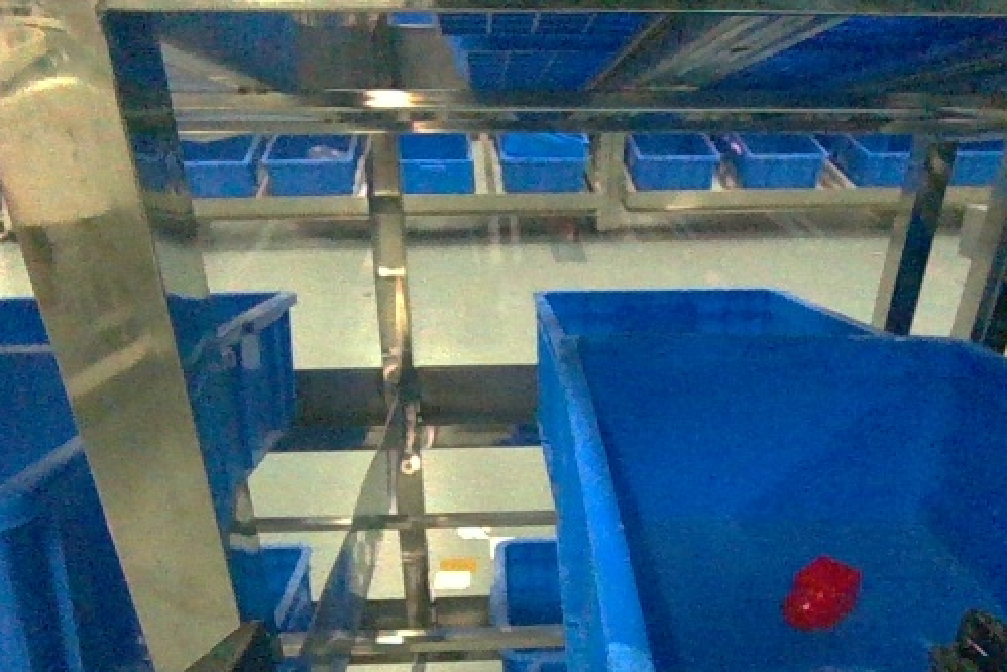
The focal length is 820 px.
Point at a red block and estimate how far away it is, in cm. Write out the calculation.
Position in the image: (822, 590)
Edge pixels: (793, 584), (853, 609)
Size in pixels = sqrt((853 - 793)**2 + (609 - 584)**2) = 65 px
Real size ~ 4.8 cm
Distance = focal length * real size / size in pixels = 820 * 4.8 / 65 = 60.6 cm
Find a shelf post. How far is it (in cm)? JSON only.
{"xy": [71, 307], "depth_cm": 23.5}
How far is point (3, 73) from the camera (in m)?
0.20
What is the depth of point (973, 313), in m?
1.02
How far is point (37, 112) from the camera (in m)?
0.21
